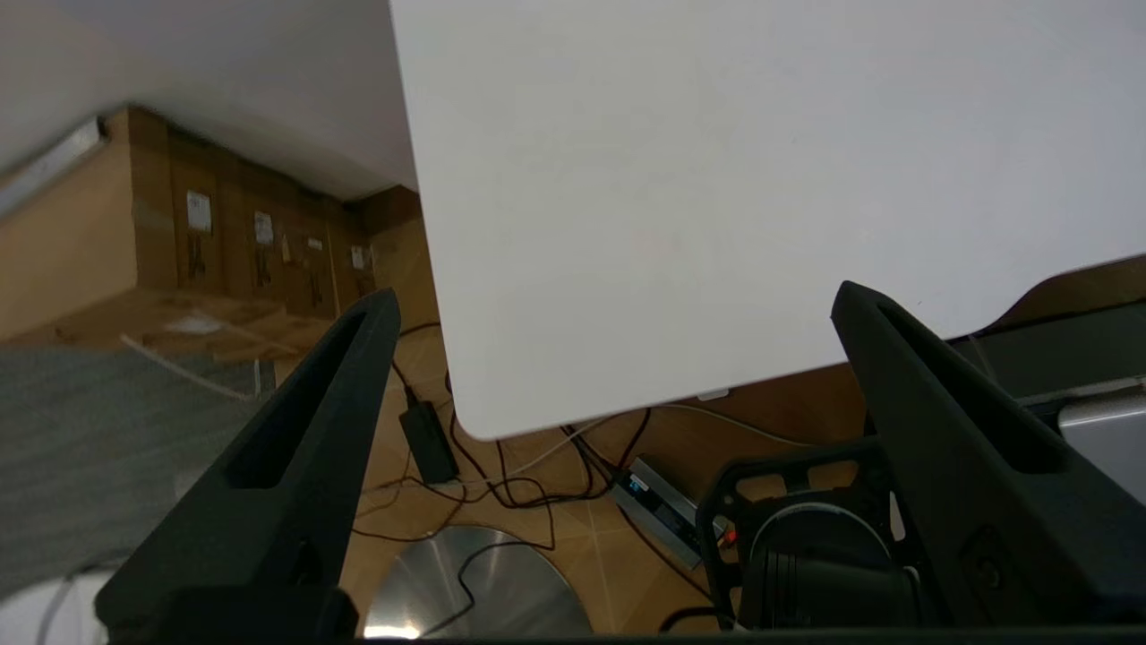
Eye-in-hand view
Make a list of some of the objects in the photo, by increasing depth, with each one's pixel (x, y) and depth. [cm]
1. cardboard box: [104, 232]; 93.3 cm
2. cardboard box: [196, 194]; 103.2 cm
3. cardboard box: [236, 225]; 110.8 cm
4. grey power strip: [656, 505]; 111.3 cm
5. cardboard box: [270, 199]; 120.8 cm
6. round metal base: [517, 591]; 123.6 cm
7. cardboard box: [304, 242]; 128.5 cm
8. black power adapter: [427, 442]; 134.0 cm
9. cardboard box: [352, 259]; 143.6 cm

